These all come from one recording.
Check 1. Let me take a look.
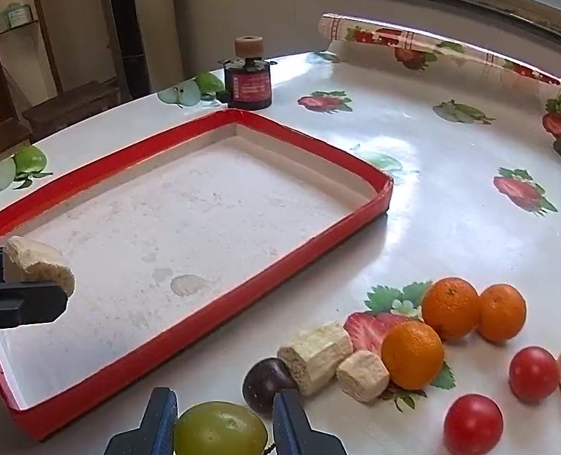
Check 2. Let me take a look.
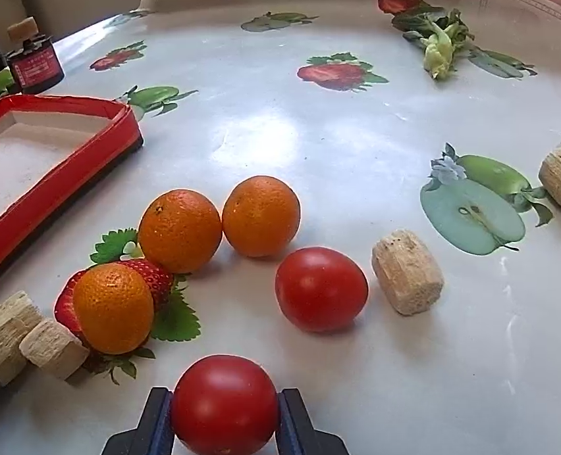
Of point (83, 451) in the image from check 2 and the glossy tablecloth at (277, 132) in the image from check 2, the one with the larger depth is the glossy tablecloth at (277, 132) in the image from check 2.
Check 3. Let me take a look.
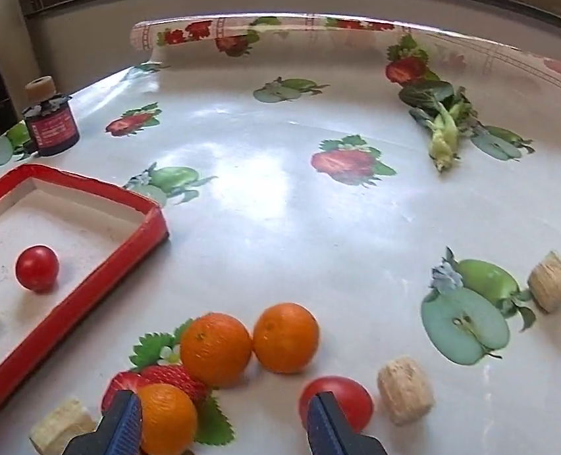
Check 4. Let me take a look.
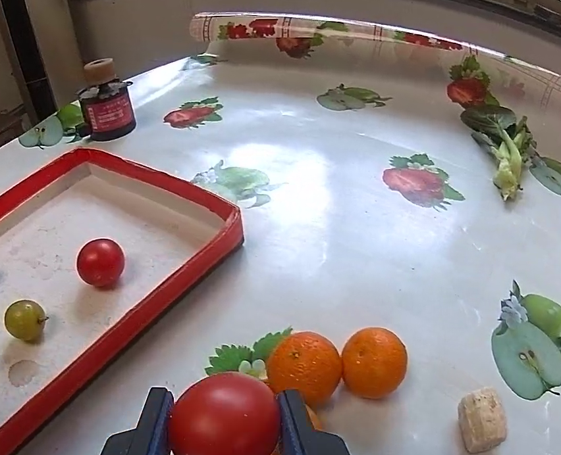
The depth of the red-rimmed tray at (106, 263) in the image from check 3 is 22.4 centimeters.
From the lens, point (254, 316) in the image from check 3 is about 22.8 centimeters away.
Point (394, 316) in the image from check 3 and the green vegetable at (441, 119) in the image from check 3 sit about 24.9 centimeters from each other.
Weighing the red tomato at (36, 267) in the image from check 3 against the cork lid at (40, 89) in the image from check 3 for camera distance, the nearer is the red tomato.
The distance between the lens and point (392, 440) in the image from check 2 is 11.9 centimeters.
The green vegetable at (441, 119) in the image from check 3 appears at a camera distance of 38.5 centimeters.
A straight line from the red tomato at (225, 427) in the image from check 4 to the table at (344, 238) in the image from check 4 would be 20.6 centimeters long.
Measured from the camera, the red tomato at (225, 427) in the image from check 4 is 9.3 centimeters away.
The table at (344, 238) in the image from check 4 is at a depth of 28.6 centimeters.
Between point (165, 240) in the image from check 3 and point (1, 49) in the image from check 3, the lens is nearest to point (165, 240) in the image from check 3.
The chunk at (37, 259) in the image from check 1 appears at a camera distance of 14.6 centimeters.
